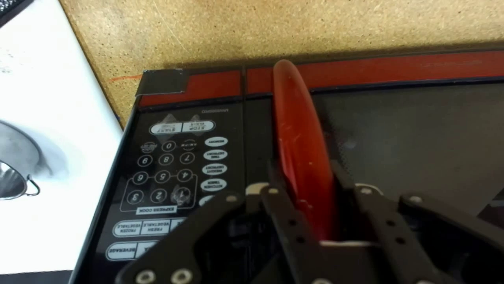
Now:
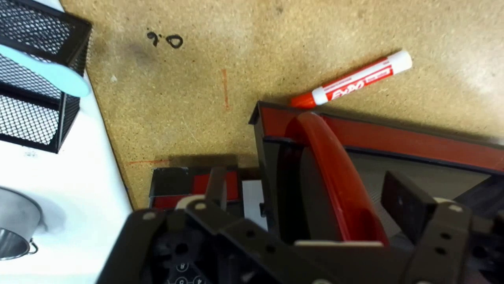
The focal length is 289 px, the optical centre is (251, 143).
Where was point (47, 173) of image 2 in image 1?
[30, 97]
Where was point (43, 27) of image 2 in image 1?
out of view
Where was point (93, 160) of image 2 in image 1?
[70, 76]
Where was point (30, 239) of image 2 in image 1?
[27, 175]
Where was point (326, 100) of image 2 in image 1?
out of view
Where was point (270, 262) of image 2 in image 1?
on the gripper
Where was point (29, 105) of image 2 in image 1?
out of view
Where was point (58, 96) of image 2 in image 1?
out of view
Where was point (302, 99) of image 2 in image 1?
out of view
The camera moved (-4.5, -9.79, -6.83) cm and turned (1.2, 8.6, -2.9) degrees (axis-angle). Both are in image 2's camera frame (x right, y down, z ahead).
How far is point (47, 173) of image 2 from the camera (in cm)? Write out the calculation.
Same point in image 1: (30, 97)
Lens distortion: small
Without the rotation = (30, 97) rotated by (-1.2, -8.6, 2.9) degrees = (-44, 83)
Shift in x = -44 - 47 = -91 px
Pixels from centre = -44 - 251 = -295 px
Depth = (focal length * move right - pixels from centre * move ahead) / shift = (289 * (-4.5) - (-295) * (-6.83)) / (-91) = (-1300.5 - 2014.85) / (-91) = -3315.35 / (-91) = 36.4 cm
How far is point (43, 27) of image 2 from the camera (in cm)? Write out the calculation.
Same point in image 1: out of view, so can't triangulate
Estimated depth ~ 21.2 cm
